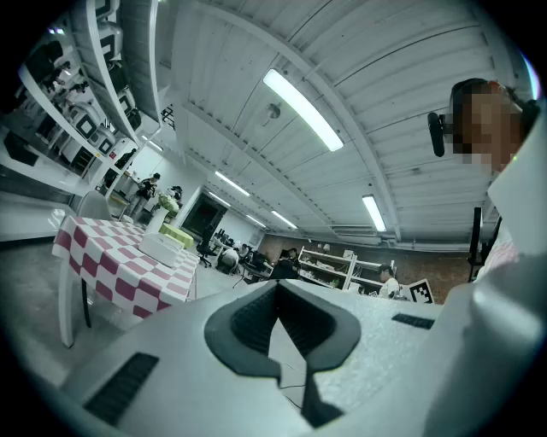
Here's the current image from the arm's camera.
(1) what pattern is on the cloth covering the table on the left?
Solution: a checkered pattern
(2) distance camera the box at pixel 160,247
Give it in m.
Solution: 0.53 m
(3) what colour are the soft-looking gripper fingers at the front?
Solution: the gripper fingers are black.
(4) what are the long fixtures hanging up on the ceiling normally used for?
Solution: they're normally used to light up the room.
